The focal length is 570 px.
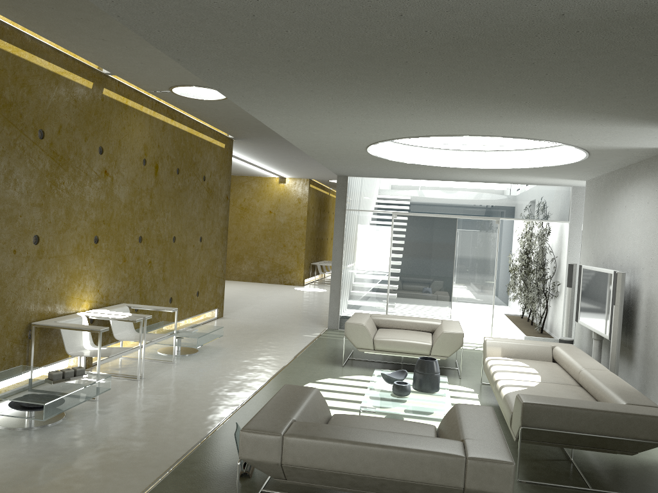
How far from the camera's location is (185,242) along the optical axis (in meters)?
8.75

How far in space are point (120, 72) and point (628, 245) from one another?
604cm

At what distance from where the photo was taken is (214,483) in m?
3.75

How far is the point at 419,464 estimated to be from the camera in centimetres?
298

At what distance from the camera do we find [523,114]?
4427mm

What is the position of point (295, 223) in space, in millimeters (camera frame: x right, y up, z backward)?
(-1032, 698, -17440)

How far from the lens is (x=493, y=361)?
20.1 ft

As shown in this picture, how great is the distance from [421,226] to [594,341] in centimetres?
357

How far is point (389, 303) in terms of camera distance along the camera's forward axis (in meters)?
9.82

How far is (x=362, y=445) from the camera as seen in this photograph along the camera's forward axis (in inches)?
120

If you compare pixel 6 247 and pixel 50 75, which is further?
pixel 50 75

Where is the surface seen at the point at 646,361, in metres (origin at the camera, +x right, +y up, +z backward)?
(3.23, -1.18, -5.81)

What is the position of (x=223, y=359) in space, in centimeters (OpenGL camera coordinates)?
(-133, -144, -722)

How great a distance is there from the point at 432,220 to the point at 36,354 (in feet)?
20.9

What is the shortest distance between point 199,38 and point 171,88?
397 cm

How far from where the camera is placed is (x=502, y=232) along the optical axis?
15.4 meters

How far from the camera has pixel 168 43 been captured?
321 centimetres

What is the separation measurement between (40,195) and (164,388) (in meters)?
2.24

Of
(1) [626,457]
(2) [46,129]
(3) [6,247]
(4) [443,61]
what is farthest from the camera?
(2) [46,129]

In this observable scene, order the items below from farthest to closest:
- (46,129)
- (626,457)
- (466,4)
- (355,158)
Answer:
(355,158), (46,129), (626,457), (466,4)

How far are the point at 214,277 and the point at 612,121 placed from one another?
23.5 feet

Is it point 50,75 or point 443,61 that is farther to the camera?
point 50,75

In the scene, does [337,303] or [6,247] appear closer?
[6,247]
